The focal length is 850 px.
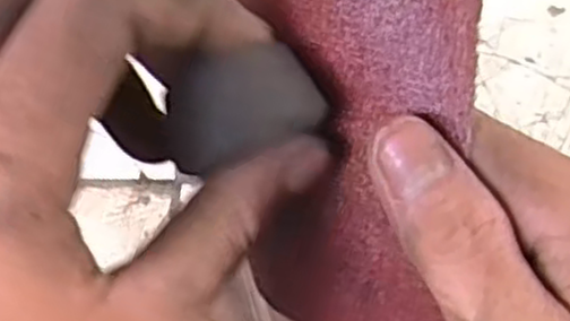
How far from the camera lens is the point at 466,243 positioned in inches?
6.25

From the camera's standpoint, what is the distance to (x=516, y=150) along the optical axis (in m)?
0.169

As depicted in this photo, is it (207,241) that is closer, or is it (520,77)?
(207,241)

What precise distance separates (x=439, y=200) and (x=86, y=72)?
7.0 centimetres

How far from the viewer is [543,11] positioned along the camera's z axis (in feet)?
2.632

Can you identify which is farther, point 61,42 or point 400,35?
point 400,35

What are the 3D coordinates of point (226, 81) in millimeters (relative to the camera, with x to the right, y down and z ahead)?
(-12, -16, 172)

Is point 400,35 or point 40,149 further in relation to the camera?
point 400,35

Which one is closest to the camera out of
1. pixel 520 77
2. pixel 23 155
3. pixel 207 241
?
pixel 23 155

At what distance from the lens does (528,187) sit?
0.541 ft

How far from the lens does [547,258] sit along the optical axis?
0.160 meters

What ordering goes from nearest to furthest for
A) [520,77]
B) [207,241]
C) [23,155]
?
[23,155] < [207,241] < [520,77]

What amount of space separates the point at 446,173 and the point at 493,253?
1.9 cm

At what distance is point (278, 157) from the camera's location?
0.180 metres

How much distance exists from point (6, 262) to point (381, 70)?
0.273 feet

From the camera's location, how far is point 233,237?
174 mm

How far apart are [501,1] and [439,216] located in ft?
2.265

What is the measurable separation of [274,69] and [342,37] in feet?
0.059

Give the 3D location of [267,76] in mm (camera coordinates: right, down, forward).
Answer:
(-4, -17, 173)

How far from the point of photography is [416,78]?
0.571 ft

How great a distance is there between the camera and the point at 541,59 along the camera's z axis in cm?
78.3

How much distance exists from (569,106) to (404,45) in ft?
2.082

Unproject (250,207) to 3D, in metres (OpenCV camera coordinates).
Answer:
(-0.007, 0.010, 0.176)
